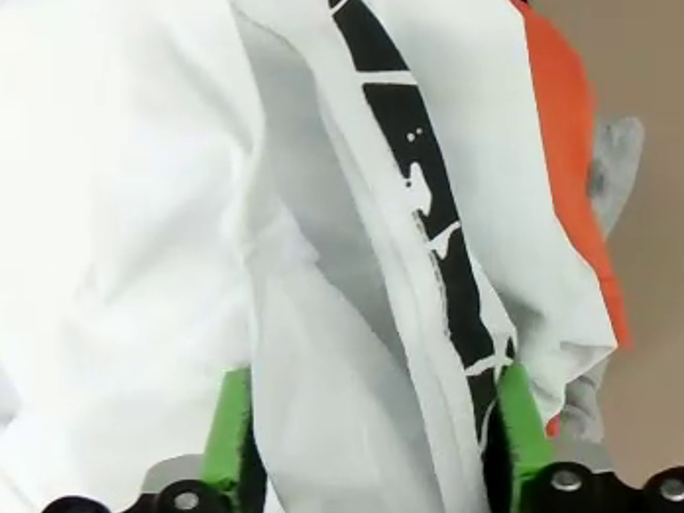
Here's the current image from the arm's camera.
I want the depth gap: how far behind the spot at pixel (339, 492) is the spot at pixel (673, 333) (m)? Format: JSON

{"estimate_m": 0.180}

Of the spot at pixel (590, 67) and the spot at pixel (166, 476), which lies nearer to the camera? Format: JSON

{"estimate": "spot at pixel (166, 476)"}

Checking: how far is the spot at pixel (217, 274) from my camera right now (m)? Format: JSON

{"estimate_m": 0.132}

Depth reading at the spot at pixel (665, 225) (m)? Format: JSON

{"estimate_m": 0.291}

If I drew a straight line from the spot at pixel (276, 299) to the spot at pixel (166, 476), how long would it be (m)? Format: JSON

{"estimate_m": 0.036}

